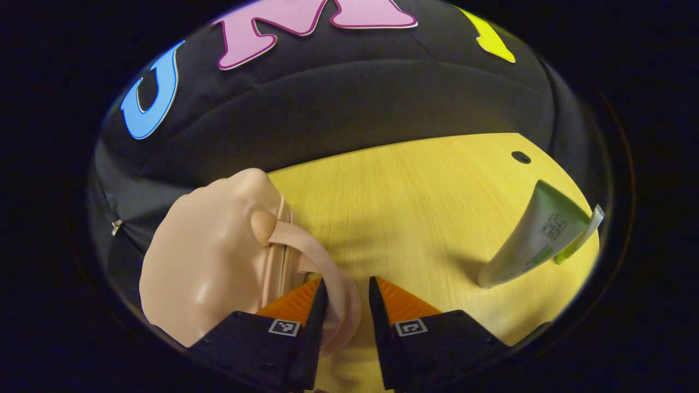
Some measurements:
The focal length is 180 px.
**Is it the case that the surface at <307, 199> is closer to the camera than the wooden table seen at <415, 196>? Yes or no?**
No.

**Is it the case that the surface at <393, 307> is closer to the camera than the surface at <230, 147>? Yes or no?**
Yes.

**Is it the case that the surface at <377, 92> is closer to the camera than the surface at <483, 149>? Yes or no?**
Yes.

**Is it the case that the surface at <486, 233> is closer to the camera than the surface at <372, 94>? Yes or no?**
Yes.

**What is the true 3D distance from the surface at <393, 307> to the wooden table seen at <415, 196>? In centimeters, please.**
22.3 centimetres.

